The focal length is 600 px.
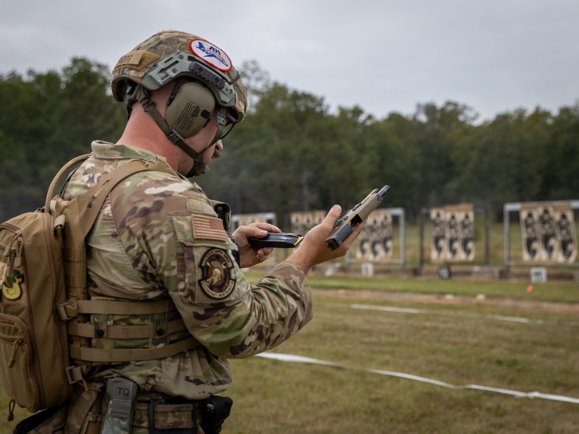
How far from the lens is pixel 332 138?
41.1 m

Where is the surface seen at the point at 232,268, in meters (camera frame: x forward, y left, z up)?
(1.65, 0.16, -0.14)

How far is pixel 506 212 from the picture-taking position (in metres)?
17.8

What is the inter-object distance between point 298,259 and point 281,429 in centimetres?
324

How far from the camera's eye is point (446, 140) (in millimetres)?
50928

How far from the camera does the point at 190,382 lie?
5.79 ft

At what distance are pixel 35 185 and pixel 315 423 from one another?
104ft

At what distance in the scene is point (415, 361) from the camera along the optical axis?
684 centimetres

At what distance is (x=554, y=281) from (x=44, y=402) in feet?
54.4

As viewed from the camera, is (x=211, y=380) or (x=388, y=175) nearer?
(x=211, y=380)

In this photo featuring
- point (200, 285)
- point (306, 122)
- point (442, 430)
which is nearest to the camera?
point (200, 285)

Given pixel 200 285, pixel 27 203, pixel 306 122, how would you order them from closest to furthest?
1. pixel 200 285
2. pixel 27 203
3. pixel 306 122

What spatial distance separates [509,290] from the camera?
14000 millimetres

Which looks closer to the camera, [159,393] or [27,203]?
[159,393]

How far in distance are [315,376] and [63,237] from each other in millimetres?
4871

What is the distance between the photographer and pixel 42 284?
1.66m

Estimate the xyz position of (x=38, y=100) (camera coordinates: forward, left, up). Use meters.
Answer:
(37.27, 15.66, 7.25)

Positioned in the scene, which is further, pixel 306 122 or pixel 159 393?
pixel 306 122

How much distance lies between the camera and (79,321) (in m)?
1.73

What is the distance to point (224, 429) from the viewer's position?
15.7 feet

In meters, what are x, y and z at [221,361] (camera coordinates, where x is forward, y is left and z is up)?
(1.90, 0.22, -0.46)

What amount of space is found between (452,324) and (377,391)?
395 centimetres

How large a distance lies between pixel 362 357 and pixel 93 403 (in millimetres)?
5630
